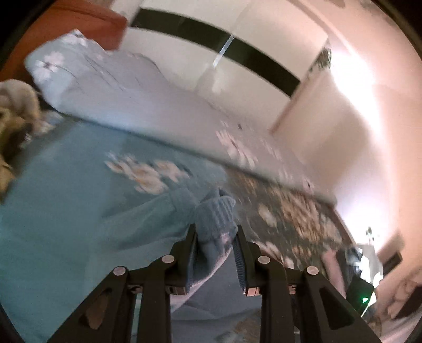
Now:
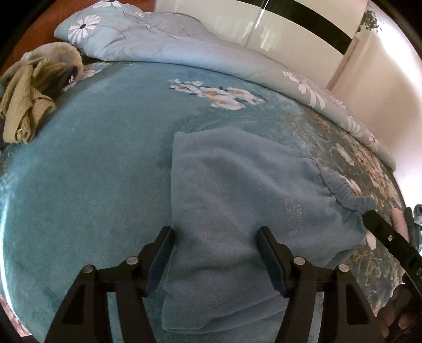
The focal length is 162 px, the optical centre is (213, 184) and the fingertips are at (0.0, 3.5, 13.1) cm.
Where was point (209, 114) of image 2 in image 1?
[133, 201]
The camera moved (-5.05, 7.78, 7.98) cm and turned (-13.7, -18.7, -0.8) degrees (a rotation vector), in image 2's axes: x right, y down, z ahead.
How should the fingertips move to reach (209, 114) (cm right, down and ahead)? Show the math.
In image 1: (133, 201)
Lens distortion: too large to triangulate
Estimated depth ≈ 26.5 cm
Right of the camera ≈ -0.6 cm
Down from the camera ≈ -12.2 cm
From the fingertips = (right, down, depth) - fingertips = (-0.6, -12.2, 26.5) - (0.0, 3.5, 13.1) = (-0.6, -15.7, 13.4) cm
If I closed now, would that point be between the fingertips? no
